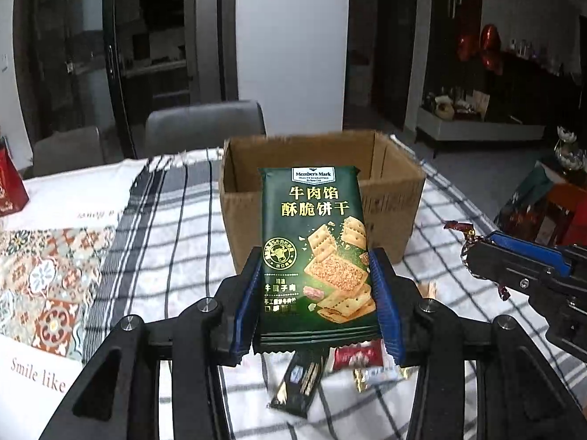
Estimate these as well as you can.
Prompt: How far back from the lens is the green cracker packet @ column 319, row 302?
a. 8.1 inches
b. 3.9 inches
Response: b

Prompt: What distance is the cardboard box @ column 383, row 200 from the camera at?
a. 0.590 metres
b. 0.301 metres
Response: b

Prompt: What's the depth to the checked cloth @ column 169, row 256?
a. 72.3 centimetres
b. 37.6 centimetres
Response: b

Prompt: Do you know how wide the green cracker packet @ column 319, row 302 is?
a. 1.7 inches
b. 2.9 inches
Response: a

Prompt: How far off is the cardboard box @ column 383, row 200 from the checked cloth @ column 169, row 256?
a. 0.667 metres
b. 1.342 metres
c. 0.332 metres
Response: c

